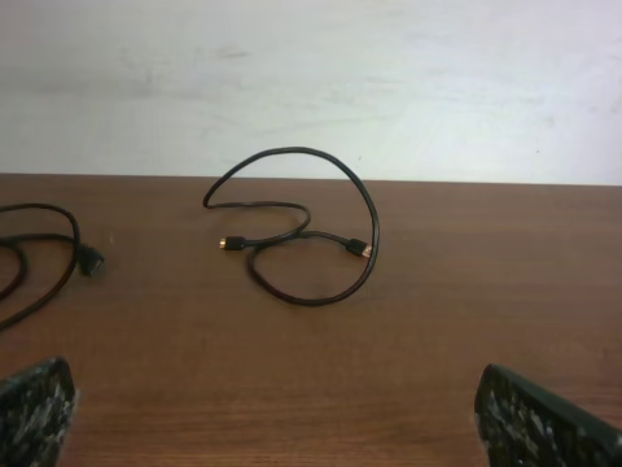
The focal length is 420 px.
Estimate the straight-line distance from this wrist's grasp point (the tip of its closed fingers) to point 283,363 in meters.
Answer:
0.23

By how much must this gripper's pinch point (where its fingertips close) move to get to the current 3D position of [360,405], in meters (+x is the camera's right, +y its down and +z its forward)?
(0.041, 0.085, 0.197)

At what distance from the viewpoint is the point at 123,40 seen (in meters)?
0.52

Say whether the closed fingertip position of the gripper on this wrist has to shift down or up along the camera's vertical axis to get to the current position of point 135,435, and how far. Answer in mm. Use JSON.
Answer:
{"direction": "down", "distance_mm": 94}

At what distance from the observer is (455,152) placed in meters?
0.63

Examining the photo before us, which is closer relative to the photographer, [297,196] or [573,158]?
[297,196]

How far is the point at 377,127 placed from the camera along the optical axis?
0.60m

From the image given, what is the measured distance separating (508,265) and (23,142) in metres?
0.64

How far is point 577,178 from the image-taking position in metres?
0.67

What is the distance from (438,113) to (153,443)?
53.0 cm

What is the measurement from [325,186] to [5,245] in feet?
1.30

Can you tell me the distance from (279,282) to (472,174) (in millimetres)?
389

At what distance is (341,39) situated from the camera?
0.54 metres

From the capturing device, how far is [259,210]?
0.53 meters

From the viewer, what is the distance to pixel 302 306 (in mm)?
377

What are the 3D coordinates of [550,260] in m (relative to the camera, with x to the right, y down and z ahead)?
(0.261, 0.029, 0.477)

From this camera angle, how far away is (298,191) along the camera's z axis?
1.924ft

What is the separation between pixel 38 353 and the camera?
0.30m

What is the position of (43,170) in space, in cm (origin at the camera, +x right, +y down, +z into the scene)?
(-39.0, -9.2, 58.5)

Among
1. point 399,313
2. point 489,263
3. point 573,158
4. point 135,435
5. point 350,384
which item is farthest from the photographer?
point 573,158

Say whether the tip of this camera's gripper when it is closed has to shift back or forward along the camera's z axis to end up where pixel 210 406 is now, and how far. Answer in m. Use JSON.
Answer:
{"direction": "forward", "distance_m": 0.185}

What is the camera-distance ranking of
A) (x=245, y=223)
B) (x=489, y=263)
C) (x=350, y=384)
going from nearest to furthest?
1. (x=350, y=384)
2. (x=489, y=263)
3. (x=245, y=223)

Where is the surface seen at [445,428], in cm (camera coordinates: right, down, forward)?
(8.8, 12.9, 28.2)

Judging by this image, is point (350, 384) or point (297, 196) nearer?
point (350, 384)

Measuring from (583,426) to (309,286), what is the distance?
0.34 m

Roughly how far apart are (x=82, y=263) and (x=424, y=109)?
47.2 cm
